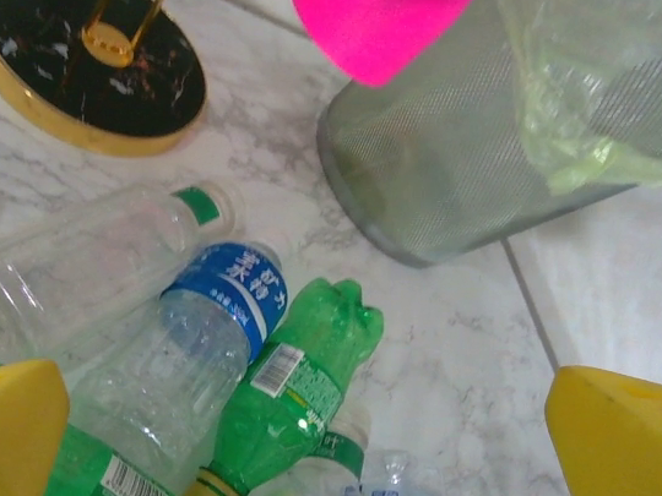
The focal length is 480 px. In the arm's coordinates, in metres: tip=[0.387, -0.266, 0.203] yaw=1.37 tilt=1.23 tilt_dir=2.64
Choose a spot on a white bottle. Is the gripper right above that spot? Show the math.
White bottle: pixel (48, 284)
Where the gripper would land: (81, 467)
Error right in the image ~ -0.032 m
Error up in the image ~ 0.068 m
Image right, in the arm's axes = (cos(yaw), sin(yaw)) = (cos(1.37), sin(1.37)) = (0.199, 0.980)
Image up, in the arm's axes = (-sin(yaw), cos(yaw)) = (-0.980, 0.199)
Move = error right * image right + error up * image up = -0.032 * (0.199, 0.980) + 0.068 * (-0.980, 0.199) = (-0.073, -0.018) m
New position = tip + move = (0.387, -0.266) + (-0.073, -0.018) = (0.314, -0.284) m
Length of the move = sqrt((-0.073)**2 + (-0.018)**2) = 0.075 m
Lined up (within 0.02 m)? 0.075 >= 0.02, so no
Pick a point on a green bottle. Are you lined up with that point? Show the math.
Green bottle: pixel (280, 412)
Where the gripper would land: (81, 467)
Error right in the image ~ 0.095 m
Error up in the image ~ 0.039 m
Image right, in the arm's axes = (cos(yaw), sin(yaw)) = (cos(1.37), sin(1.37)) = (0.199, 0.980)
Image up, in the arm's axes = (-sin(yaw), cos(yaw)) = (-0.980, 0.199)
Move = error right * image right + error up * image up = 0.095 * (0.199, 0.980) + 0.039 * (-0.980, 0.199) = (-0.019, 0.101) m
New position = tip + move = (0.387, -0.266) + (-0.019, 0.101) = (0.368, -0.165) m
Length of the move = sqrt((-0.019)**2 + 0.101**2) = 0.103 m
Lined up (within 0.02 m)? 0.103 >= 0.02, so no
